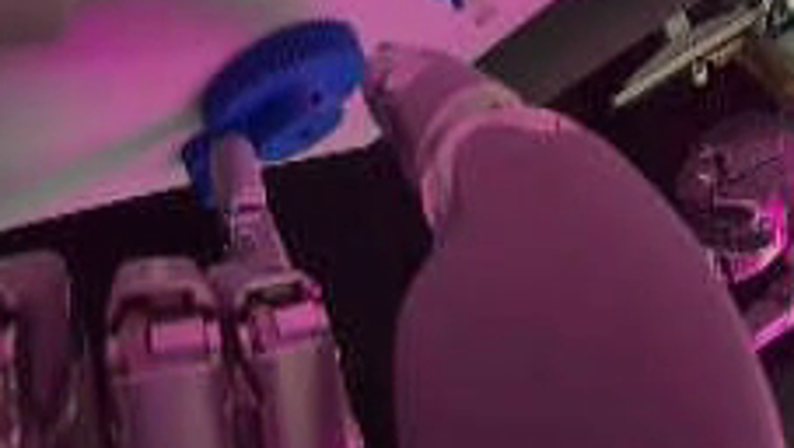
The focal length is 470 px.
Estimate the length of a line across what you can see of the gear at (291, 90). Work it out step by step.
Physical size ≈ 7.8 cm
Edge pixels: (184, 162), (362, 43)
Size in pixels = √((362 − 184)² + (162 − 43)²) = 214 px
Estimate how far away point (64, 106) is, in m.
0.111
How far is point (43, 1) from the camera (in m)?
0.075
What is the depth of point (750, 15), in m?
1.141
